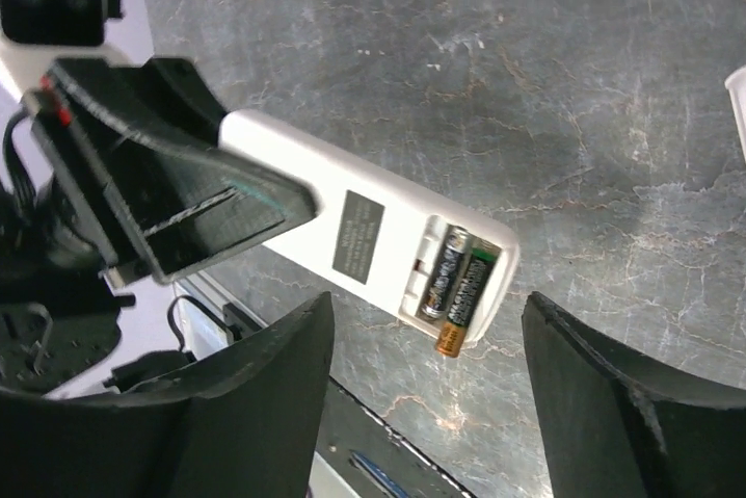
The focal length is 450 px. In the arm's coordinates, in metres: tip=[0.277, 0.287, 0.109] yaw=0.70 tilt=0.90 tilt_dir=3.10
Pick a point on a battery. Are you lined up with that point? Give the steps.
Battery: at (482, 261)
Going straight down, the gripper lands at: (470, 281)
Offset right in the picture ~ 0.003 m
Offset up in the picture ~ 0.008 m
Picture right, in the arm's axes = (cos(yaw), sin(yaw)) = (cos(0.70), sin(0.70)) = (0.765, 0.644)
Picture up, in the arm's axes = (-sin(yaw), cos(yaw)) = (-0.644, 0.765)
Move = offset right * picture right + offset up * picture up = 0.003 * (0.765, 0.644) + 0.008 * (-0.644, 0.765) = (-0.003, 0.008) m
New position = tip + move = (0.277, 0.287) + (-0.003, 0.008) = (0.274, 0.295) m
Distance to move = sqrt((-0.003)**2 + 0.008**2) = 0.009 m
Lined up (within 0.02 m)? 0.009 < 0.02, so yes
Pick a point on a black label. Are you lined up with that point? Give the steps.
Black label: at (363, 211)
Going straight down, the gripper lands at: (470, 281)
Offset right in the picture ~ -0.038 m
Offset up in the picture ~ 0.023 m
Picture right, in the arm's axes = (cos(yaw), sin(yaw)) = (cos(0.70), sin(0.70)) = (0.765, 0.644)
Picture up, in the arm's axes = (-sin(yaw), cos(yaw)) = (-0.644, 0.765)
Move = offset right * picture right + offset up * picture up = -0.038 * (0.765, 0.644) + 0.023 * (-0.644, 0.765) = (-0.044, -0.007) m
New position = tip + move = (0.277, 0.287) + (-0.044, -0.007) = (0.233, 0.280) m
Distance to move = sqrt((-0.044)**2 + (-0.007)**2) = 0.045 m
Lined up (within 0.02 m)? 0.045 >= 0.02, so no
